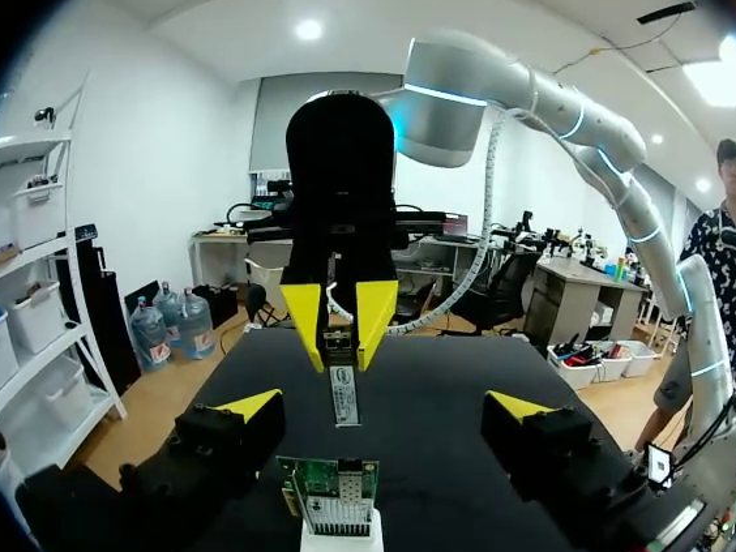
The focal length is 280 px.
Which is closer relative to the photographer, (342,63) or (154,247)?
(154,247)

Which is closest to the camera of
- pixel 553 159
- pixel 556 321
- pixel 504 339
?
pixel 504 339

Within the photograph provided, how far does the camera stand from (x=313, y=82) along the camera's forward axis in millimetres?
2558

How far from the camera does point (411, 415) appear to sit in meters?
0.369

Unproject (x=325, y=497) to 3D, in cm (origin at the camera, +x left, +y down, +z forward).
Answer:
(3.3, 15.6, 14.6)

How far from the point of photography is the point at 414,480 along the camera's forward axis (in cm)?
25.4

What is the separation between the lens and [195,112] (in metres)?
1.919

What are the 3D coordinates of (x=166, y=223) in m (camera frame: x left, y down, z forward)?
(1.799, -0.495, 1.937)

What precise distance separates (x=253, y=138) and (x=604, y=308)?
3.974 meters

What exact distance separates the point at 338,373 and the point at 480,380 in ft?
1.336

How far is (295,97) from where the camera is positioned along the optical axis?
8.625ft

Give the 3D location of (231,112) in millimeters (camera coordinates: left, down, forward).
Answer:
(1580, -1895, 2471)

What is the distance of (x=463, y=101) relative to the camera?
236 millimetres

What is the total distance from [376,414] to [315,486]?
23.8 cm

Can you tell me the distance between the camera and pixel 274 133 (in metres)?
2.783

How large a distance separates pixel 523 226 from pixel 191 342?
2708 millimetres

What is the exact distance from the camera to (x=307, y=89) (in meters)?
2.588

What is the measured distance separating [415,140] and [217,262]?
3.094 meters

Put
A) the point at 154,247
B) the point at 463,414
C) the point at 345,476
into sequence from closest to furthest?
the point at 345,476, the point at 463,414, the point at 154,247

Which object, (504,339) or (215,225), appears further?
(215,225)

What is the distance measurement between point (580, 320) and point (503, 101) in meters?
1.961

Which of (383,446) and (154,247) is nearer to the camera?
(383,446)

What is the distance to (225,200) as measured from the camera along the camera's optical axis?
2774 mm
